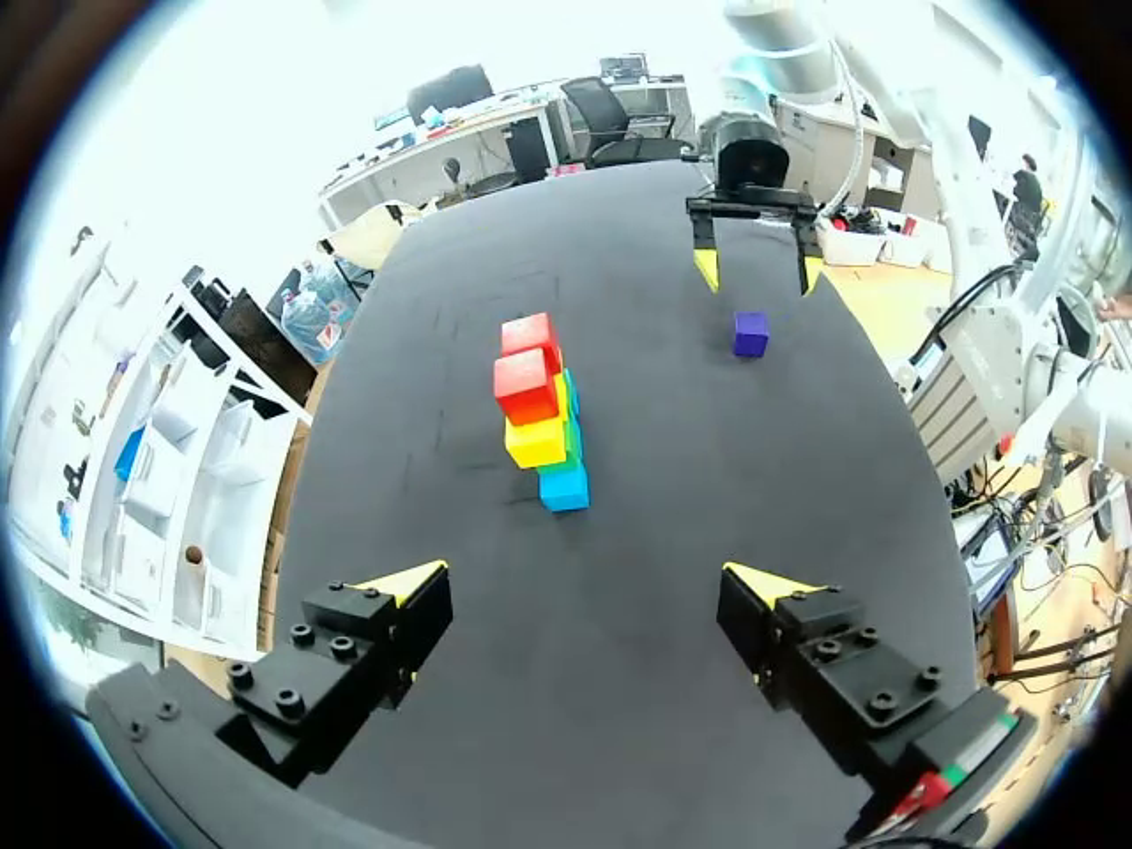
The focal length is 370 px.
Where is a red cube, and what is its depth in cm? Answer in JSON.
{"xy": [524, 393], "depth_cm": 20.1}
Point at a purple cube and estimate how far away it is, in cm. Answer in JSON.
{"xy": [752, 328], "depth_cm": 30.6}
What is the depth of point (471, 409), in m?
0.355
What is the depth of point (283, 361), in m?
1.499
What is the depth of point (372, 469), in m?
0.341
